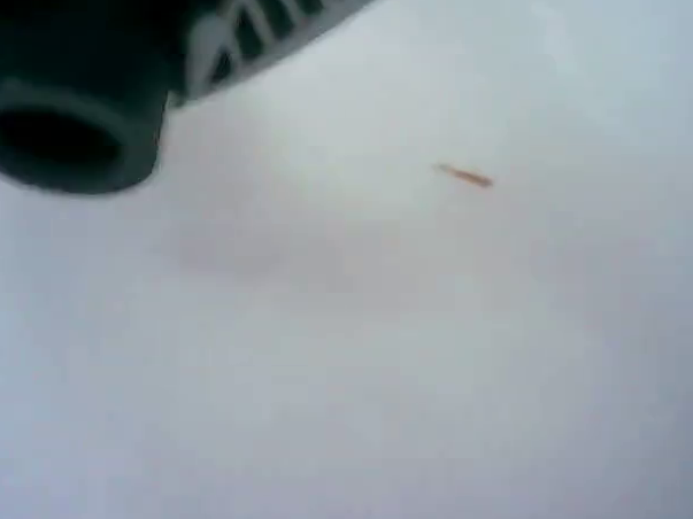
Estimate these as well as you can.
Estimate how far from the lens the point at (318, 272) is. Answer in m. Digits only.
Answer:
0.166
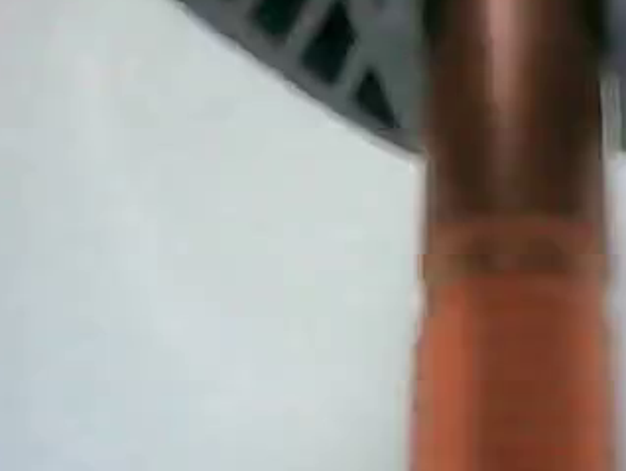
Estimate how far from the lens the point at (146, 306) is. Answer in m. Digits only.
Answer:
0.152
